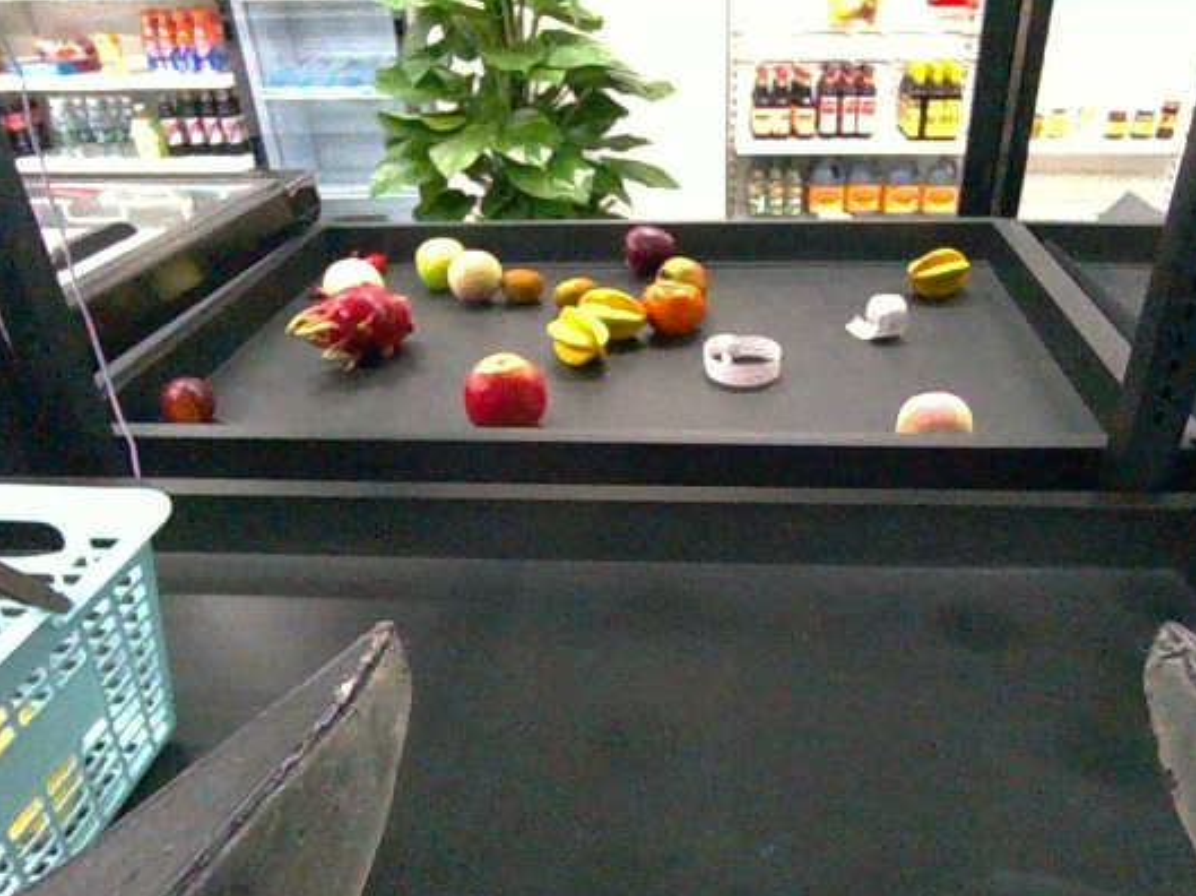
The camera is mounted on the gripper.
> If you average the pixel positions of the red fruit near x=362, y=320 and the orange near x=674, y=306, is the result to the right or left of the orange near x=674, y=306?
left
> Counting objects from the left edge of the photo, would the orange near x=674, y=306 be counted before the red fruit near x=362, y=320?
no
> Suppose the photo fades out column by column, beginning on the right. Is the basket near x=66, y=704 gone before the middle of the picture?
no
